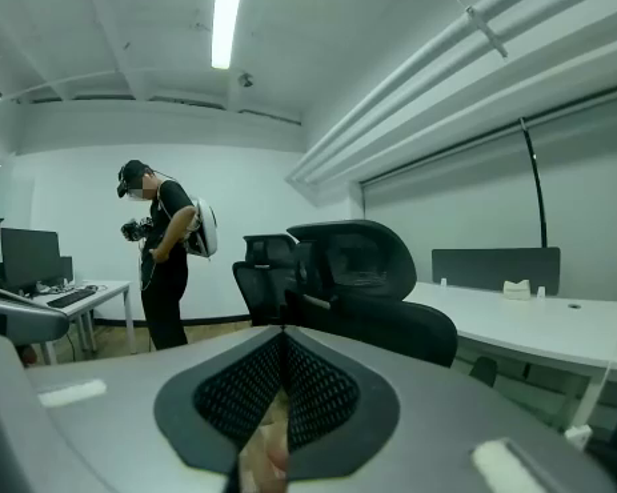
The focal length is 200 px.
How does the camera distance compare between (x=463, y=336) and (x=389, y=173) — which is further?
(x=389, y=173)

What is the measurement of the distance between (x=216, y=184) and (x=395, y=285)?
8.417 feet

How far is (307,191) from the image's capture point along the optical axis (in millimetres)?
2927

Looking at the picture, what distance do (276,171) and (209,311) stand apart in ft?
6.930

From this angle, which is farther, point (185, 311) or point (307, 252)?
point (185, 311)

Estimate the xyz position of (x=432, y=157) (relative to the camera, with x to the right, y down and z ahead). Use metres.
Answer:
(1.060, -0.724, 1.489)

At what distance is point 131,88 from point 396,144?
3370 millimetres

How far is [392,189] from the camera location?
193.7cm

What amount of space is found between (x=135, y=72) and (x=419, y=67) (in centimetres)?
309.5

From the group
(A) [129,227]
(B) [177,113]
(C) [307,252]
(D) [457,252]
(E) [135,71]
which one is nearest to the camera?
(C) [307,252]

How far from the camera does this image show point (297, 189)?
2864 mm

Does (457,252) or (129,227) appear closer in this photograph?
(129,227)

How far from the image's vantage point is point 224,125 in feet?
7.956

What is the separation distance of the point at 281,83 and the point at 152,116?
73.50 inches

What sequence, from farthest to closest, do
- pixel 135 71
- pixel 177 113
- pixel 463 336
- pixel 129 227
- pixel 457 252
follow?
1. pixel 177 113
2. pixel 135 71
3. pixel 457 252
4. pixel 129 227
5. pixel 463 336

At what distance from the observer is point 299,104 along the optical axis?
8.778 ft

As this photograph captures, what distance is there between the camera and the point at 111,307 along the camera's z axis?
71.15 inches

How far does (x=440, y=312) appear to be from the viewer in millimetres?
289

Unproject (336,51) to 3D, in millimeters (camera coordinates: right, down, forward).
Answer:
(374, -2166, 1687)

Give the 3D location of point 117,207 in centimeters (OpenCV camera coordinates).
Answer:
(-231.8, -45.1, 181.2)

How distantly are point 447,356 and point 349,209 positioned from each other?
83.51 inches

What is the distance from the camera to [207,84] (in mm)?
2094

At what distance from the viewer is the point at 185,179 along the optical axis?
2.189 m
